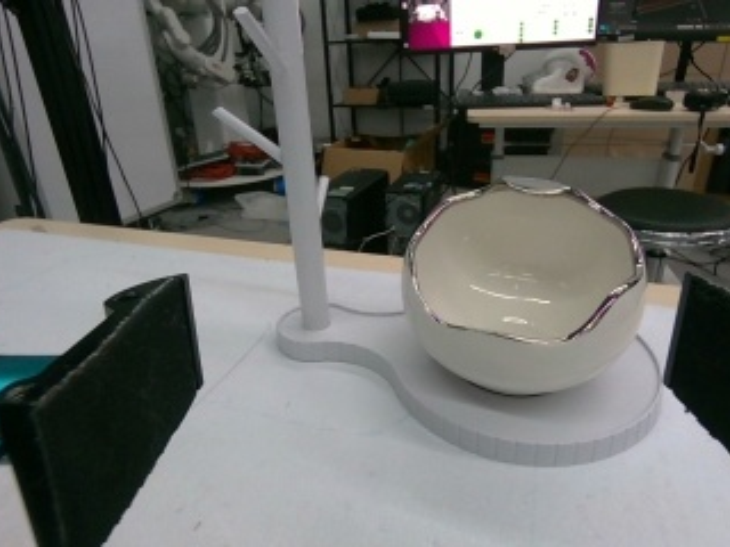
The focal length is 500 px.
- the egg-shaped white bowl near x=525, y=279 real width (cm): 12
